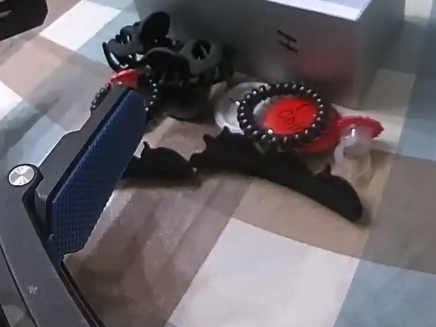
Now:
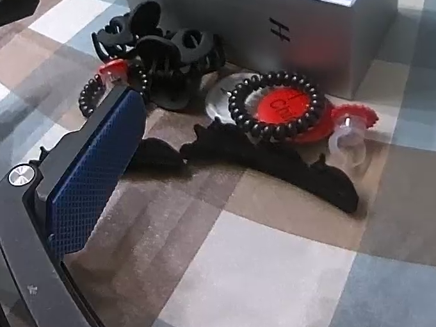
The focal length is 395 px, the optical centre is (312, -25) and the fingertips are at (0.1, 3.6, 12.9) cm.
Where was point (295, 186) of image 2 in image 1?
[301, 194]
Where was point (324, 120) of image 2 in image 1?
[331, 130]
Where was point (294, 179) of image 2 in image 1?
[300, 188]
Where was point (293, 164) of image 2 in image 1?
[299, 173]
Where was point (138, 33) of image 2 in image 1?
[148, 43]
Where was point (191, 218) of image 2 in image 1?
[199, 226]
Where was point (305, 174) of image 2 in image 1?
[311, 182]
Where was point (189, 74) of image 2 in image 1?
[198, 84]
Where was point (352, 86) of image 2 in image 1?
[358, 96]
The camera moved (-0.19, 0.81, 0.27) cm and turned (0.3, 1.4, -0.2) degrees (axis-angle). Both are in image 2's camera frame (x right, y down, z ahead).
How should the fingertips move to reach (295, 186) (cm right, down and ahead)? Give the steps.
Same point in image 1: (301, 194)
Lens distortion: too large to triangulate
Depth by eye ≈ 16.8 cm
Right of the camera ≈ -0.8 cm
Down from the camera ≈ 10.0 cm
Offset = (right, down, depth) − fingertips = (-0.8, 10.0, 16.8) − (0.1, 3.6, 12.9) = (-0.9, 6.4, 3.9) cm
Between the fingers? no
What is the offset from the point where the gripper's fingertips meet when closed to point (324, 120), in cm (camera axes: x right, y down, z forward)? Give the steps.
Same point in image 1: (331, 130)
Lens distortion: too large to triangulate
Depth by eye ≈ 19.3 cm
Right of the camera ≈ 0.6 cm
Down from the camera ≈ 7.5 cm
Offset = (right, down, depth) − fingertips = (0.6, 7.5, 19.3) − (0.1, 3.6, 12.9) = (0.5, 3.9, 6.4) cm
Between the fingers? no
